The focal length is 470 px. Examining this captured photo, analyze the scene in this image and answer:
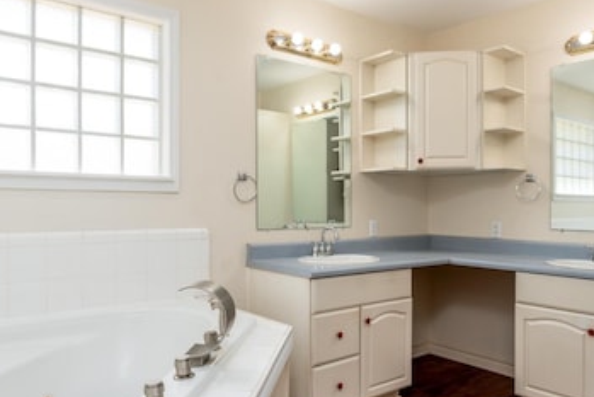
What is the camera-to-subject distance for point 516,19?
3.23 m

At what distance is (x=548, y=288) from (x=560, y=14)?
5.72ft

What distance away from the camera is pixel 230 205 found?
2.67 metres

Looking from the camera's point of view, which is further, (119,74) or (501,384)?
(501,384)

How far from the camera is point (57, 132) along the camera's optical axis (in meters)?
2.25

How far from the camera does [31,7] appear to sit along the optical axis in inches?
86.1

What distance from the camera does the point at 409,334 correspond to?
2.70 m

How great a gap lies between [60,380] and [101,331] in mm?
271

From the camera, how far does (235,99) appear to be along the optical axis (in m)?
2.71

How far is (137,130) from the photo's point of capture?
2.51m

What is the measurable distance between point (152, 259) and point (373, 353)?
128 centimetres

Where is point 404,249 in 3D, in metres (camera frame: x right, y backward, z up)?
(0.80, -3.50, -0.39)

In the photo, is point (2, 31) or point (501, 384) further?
point (501, 384)

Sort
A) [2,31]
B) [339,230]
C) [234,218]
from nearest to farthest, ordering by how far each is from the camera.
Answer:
[2,31] → [234,218] → [339,230]

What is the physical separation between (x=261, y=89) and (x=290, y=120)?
0.91ft

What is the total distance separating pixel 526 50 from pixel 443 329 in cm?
207

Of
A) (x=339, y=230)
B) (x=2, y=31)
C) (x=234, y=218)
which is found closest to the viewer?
(x=2, y=31)

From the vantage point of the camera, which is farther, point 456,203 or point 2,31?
point 456,203

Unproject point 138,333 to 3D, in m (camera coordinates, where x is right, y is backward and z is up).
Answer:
(-0.73, -2.11, -0.62)

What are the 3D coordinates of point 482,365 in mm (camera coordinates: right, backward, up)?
(1311, -3318, -1187)

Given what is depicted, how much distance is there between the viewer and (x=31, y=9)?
7.17ft

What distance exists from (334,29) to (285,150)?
94cm

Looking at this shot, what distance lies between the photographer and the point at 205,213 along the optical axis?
257 cm
